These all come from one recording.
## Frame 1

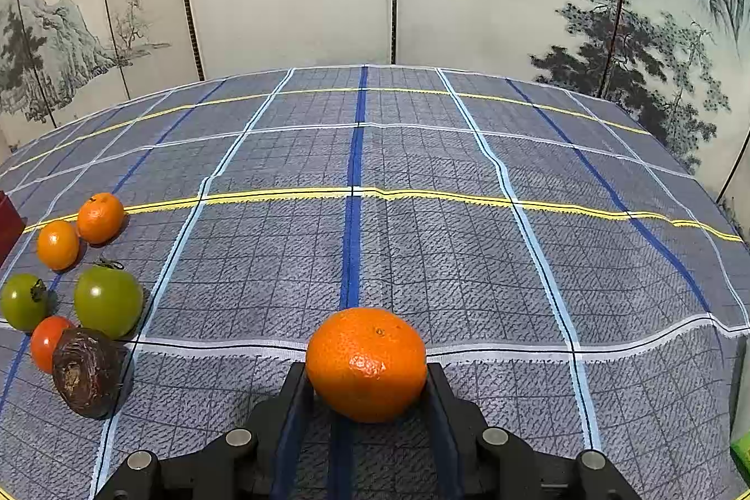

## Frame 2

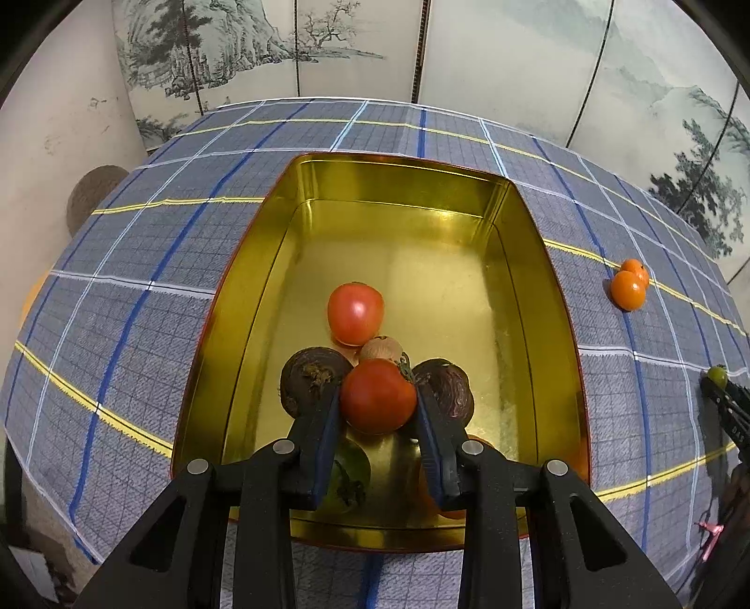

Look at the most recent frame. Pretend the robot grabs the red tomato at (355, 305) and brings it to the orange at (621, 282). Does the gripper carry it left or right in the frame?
right
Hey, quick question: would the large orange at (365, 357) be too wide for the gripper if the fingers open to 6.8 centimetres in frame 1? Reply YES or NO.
NO.
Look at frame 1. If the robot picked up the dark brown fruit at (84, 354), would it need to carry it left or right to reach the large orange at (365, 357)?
right
